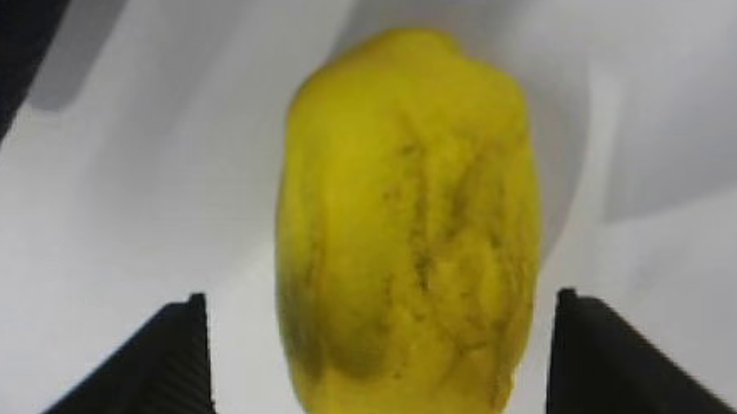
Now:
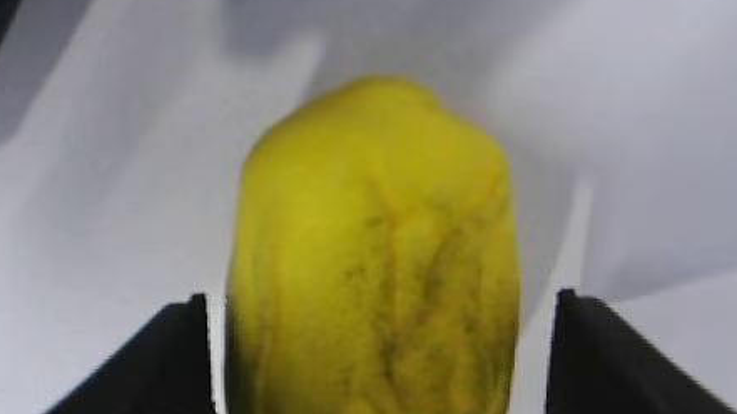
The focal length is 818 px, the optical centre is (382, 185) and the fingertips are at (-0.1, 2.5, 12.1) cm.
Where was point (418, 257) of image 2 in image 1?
[447, 181]
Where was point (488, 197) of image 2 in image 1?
[508, 129]
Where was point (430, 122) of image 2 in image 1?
[453, 64]
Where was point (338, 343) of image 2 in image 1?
[378, 256]
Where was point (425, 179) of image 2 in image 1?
[450, 112]
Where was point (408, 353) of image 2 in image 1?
[440, 264]
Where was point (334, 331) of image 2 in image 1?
[374, 246]
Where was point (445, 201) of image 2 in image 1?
[469, 131]
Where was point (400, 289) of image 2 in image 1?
[431, 208]
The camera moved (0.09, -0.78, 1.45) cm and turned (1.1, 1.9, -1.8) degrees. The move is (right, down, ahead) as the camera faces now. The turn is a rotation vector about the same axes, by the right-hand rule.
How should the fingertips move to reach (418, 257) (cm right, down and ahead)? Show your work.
Match in image 1: (447, 181)
Lens distortion: small
Without the rotation = (447, 181) rotated by (-1.1, -1.9, 1.8) degrees = (420, 198)
Shift in y = 198 - 257 = -59 px
Pixels from centre = 198 - 185 = 13 px
Depth = (focal length · move down - pixels from centre · move ahead) / shift = (818 · (-0.78) - 13 · 1.45) / (-59) = (-638.04 - 18.85) / (-59) = -656.89 / (-59) = 11.1 cm
Right of the camera = (x - centre x) · depth / focal length = (418 - 382) · 11.1 / 818 = 0.5 cm
Down from the camera = (y - centre y) · depth / focal length = (257 - 185) · 11.1 / 818 = 1.0 cm
Offset = (right, down, depth) - fingertips = (0.5, 1.0, 11.1) - (-0.1, 2.5, 12.1) = (0.6, -1.5, -1.0) cm
Is that point where the fingertips would close? no
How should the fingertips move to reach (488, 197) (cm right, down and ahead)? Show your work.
Match in image 1: (508, 129)
Lens distortion: small
Without the rotation = (508, 129) rotated by (-1.1, -1.9, 1.8) degrees = (482, 149)
Shift in y = 149 - 197 = -48 px
Pixels from centre = 149 - 185 = -36 px
Depth = (focal length · move down - pixels from centre · move ahead) / shift = (818 · (-0.78) - (-36) · 1.45) / (-48) = (-638.04 - (-52.2)) / (-48) = -585.84 / (-48) = 12.2 cm
Right of the camera = (x - centre x) · depth / focal length = (488 - 382) · 12.2 / 818 = 1.6 cm
Down from the camera = (y - centre y) · depth / focal length = (197 - 185) · 12.2 / 818 = 0.2 cm
Offset = (right, down, depth) - fingertips = (1.6, 0.2, 12.2) - (-0.1, 2.5, 12.1) = (1.7, -2.3, 0.1) cm
Is that point where the fingertips would close? no
